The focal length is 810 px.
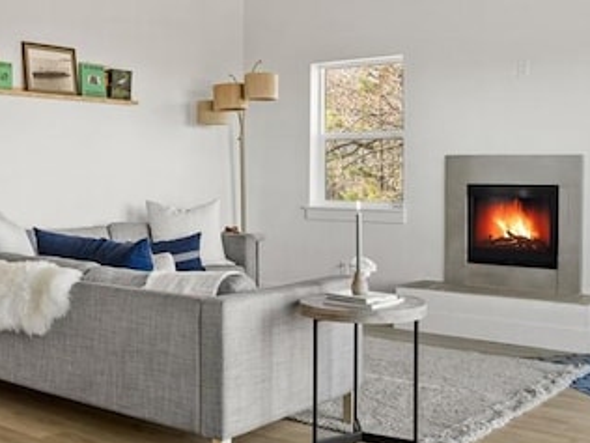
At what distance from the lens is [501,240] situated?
5846 millimetres

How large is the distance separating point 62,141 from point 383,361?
9.12 feet

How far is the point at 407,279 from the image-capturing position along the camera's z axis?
6.34 meters

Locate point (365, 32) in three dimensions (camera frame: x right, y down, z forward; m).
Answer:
(0.57, -1.54, 6.50)

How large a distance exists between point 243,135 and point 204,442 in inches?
159

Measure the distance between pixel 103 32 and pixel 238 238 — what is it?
6.14ft

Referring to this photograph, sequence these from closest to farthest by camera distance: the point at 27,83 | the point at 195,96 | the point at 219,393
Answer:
1. the point at 219,393
2. the point at 27,83
3. the point at 195,96

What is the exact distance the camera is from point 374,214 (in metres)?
6.46

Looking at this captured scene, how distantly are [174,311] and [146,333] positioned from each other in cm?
18

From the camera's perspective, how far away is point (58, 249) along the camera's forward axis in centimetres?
445

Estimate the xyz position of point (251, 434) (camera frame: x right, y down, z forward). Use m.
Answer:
(-0.19, 0.91, 3.55)

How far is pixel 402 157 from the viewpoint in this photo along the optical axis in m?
6.46

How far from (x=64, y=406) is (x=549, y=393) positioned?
241 cm

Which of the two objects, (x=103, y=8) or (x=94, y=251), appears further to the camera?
(x=103, y=8)

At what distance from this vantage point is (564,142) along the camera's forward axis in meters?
5.51

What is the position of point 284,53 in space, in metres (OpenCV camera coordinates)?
(-0.09, -1.48, 7.02)

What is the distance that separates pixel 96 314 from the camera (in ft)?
10.9

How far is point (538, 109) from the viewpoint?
561 cm

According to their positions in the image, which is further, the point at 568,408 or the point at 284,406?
the point at 568,408

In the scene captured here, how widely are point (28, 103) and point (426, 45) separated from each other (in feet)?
9.77

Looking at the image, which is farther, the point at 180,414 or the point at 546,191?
the point at 546,191

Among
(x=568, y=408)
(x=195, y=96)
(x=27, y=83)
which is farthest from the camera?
(x=195, y=96)

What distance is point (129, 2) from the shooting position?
6.24m
